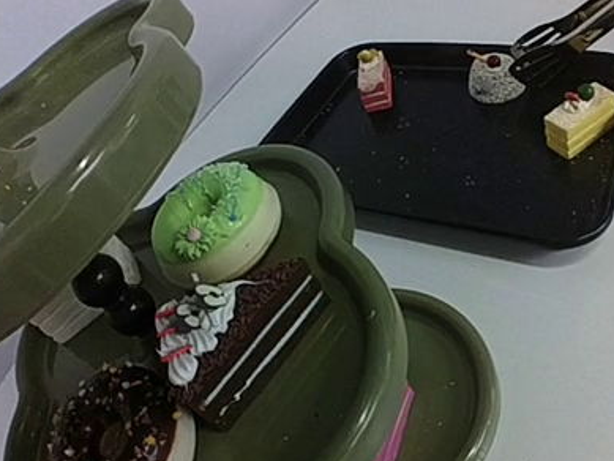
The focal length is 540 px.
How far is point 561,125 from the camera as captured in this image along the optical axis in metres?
0.382

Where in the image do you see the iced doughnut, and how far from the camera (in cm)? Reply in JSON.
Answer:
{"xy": [213, 218], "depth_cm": 24.2}

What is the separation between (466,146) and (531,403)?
0.244 m

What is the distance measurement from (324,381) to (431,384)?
14.5 centimetres

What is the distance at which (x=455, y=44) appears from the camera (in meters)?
0.531

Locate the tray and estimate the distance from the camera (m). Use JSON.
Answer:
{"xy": [461, 179], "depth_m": 0.431}

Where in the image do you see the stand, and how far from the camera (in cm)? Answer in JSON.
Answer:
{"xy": [327, 417], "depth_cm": 18.8}

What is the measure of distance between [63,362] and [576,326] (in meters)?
0.312

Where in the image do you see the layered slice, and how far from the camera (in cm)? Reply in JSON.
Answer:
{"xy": [248, 337], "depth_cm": 19.8}

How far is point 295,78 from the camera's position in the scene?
661mm

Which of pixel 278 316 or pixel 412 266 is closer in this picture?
pixel 278 316

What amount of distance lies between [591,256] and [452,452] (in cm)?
16.7

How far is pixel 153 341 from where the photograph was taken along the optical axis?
9.40 inches

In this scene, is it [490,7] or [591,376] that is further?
[490,7]

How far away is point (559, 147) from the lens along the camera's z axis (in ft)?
1.310

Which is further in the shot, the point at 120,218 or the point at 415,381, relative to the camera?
the point at 415,381

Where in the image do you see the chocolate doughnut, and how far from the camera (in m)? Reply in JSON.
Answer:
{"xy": [114, 438], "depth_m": 0.192}

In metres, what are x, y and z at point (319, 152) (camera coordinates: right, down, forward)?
(0.012, -0.078, 0.533)

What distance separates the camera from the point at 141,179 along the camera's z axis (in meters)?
0.118

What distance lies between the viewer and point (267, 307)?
7.92 inches

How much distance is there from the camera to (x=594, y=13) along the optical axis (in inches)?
14.29

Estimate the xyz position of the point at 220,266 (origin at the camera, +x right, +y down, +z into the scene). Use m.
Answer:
(-0.039, 0.016, 0.239)
